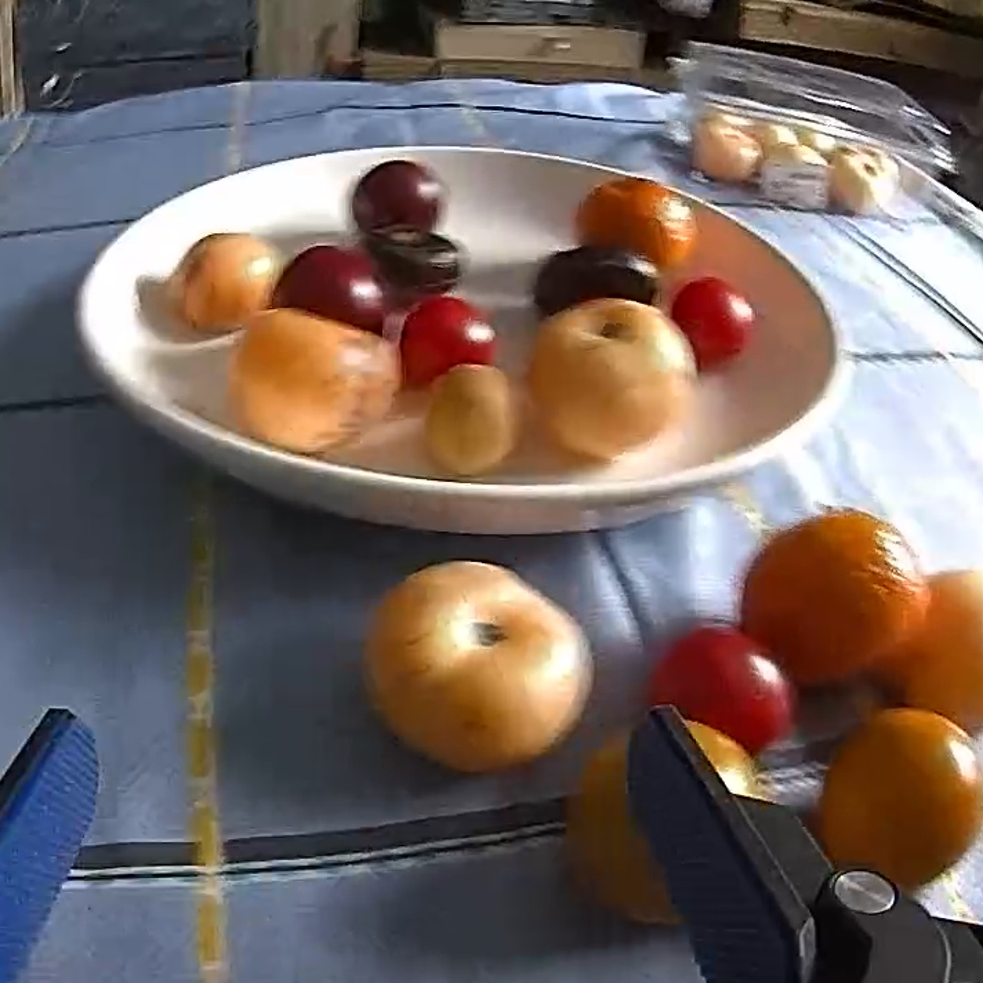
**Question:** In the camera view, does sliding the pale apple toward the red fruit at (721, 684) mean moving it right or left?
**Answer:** right

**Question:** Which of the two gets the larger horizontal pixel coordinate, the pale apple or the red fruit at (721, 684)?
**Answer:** the red fruit

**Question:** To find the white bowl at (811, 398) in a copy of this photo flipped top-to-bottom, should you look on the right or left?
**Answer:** right

